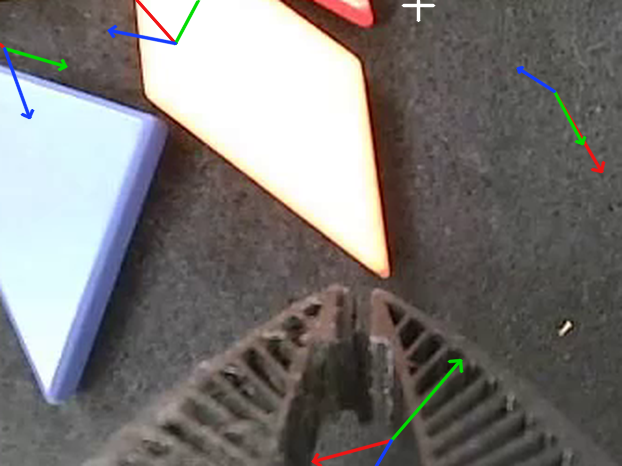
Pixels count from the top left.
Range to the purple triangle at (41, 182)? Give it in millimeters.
138 mm
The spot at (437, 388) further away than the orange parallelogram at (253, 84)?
no
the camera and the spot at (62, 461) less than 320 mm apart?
yes
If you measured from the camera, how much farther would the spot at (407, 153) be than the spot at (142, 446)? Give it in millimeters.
40 mm
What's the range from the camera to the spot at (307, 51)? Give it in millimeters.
131 mm
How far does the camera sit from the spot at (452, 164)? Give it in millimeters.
135 mm
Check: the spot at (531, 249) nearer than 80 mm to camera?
no
